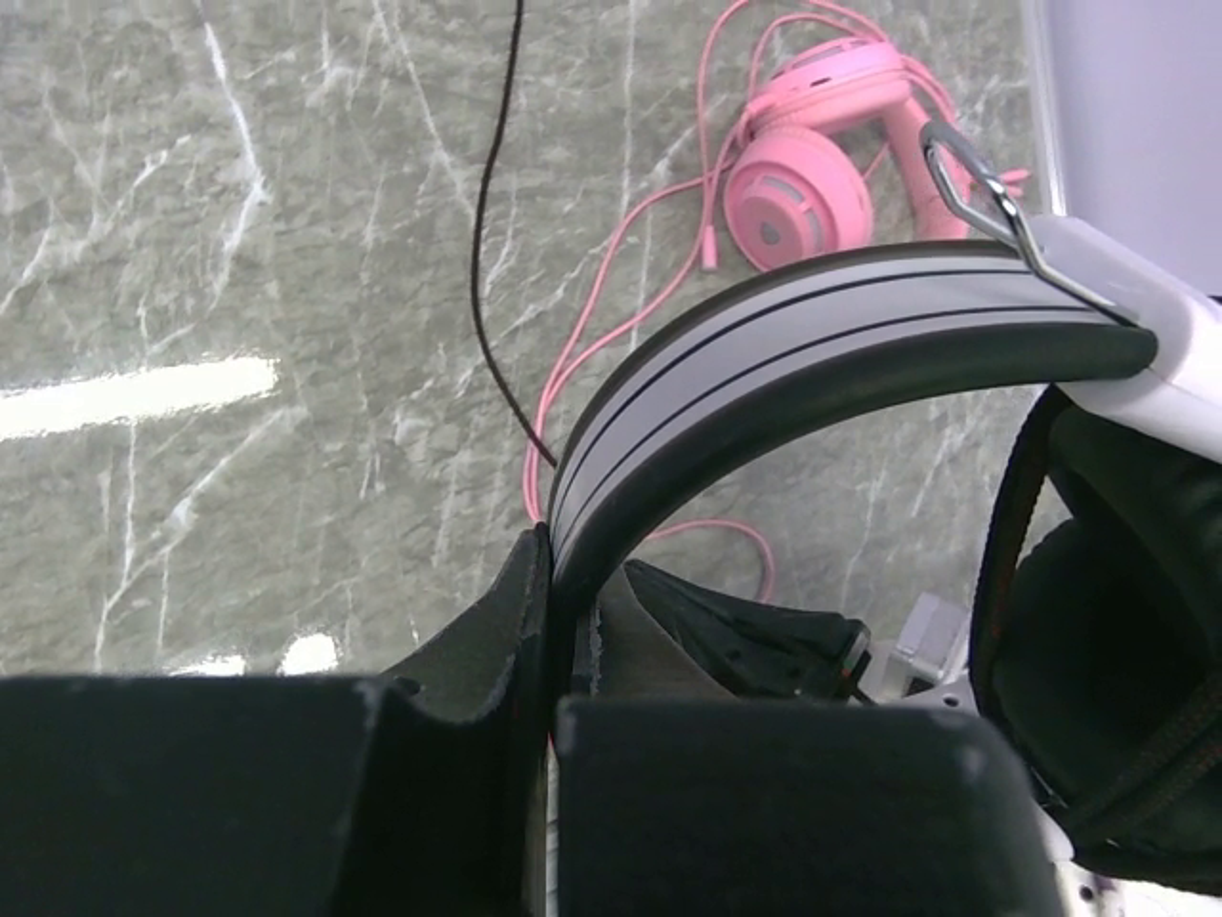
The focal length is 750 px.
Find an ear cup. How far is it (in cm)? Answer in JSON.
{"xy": [795, 199], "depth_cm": 47.1}
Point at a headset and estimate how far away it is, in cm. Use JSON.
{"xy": [1096, 639], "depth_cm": 16.8}
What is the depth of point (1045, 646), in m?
0.177
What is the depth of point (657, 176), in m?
0.528
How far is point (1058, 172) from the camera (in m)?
0.670
